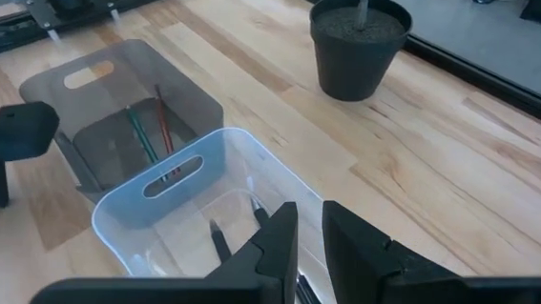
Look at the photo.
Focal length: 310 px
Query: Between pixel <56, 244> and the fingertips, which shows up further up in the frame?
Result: The fingertips.
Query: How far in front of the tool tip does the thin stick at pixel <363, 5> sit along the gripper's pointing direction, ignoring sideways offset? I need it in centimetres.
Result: 30.0 cm.
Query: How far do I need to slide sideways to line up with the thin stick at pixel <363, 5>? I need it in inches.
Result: Right by 3.3 in.
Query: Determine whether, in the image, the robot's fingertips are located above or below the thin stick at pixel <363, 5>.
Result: Below.
